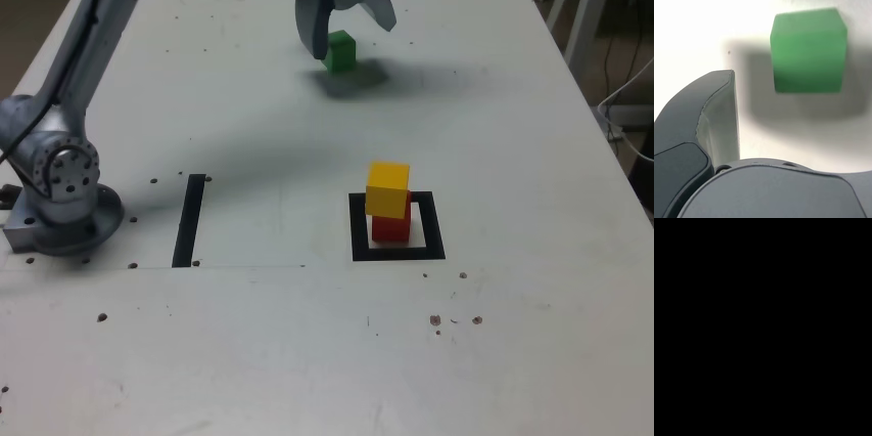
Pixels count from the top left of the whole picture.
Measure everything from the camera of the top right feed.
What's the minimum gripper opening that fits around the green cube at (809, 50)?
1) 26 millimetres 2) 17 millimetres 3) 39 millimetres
3
